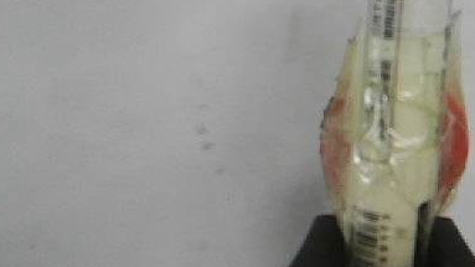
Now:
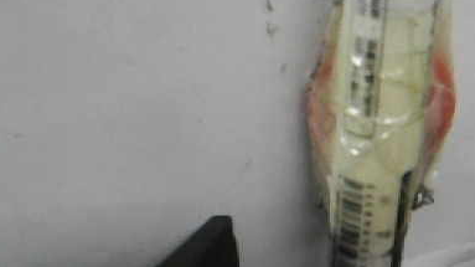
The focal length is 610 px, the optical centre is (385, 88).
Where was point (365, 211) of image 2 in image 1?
moved
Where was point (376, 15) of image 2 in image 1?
moved
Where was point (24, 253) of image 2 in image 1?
out of view
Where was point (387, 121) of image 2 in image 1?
moved
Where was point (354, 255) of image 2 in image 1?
moved
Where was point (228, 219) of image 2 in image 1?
on the gripper
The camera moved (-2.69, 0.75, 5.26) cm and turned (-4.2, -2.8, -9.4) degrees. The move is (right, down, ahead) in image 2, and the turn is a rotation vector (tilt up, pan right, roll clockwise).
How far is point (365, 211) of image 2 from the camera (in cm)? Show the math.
Match in image 1: it moved, so can't triangulate
Estimated depth ≈ 10.8 cm
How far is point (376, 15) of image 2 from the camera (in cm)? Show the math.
Match in image 1: it moved, so can't triangulate
Estimated depth ≈ 9.8 cm
